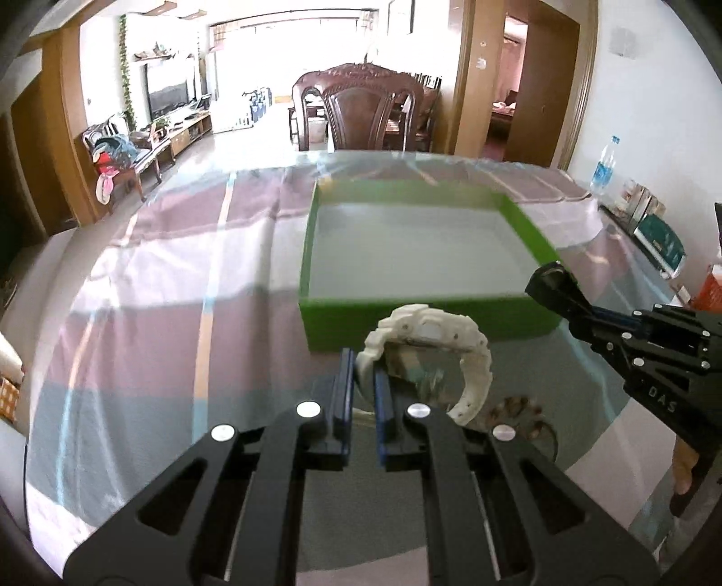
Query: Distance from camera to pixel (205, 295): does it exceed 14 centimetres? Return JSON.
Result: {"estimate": true}
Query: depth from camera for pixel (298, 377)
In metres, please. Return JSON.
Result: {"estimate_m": 0.233}
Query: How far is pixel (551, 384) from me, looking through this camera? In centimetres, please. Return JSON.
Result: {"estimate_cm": 22.8}
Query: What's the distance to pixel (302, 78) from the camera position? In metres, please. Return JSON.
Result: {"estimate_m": 0.725}
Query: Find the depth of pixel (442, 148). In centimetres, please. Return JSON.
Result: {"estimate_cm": 218.3}
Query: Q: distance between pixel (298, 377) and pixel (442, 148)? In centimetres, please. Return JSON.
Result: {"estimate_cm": 246.9}
